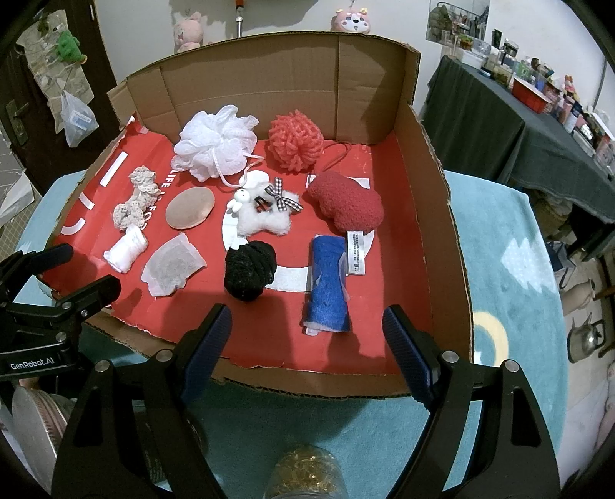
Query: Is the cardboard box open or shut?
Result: Open
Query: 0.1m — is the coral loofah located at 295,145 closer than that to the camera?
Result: no
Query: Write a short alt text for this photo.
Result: Assorted soft items laid out in a red-lined cardboard box in front of a black gripper.
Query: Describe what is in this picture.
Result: A cut-open cardboard box with a red lining sits on a blue cloth, holding bath puffs, a small plush toy, a rolled blue cloth and other soft items, with black gripper parts in the foreground.
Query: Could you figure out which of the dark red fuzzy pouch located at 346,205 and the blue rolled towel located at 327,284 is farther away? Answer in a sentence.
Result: The farther one is the dark red fuzzy pouch.
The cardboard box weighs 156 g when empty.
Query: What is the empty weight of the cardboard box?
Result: 156 g
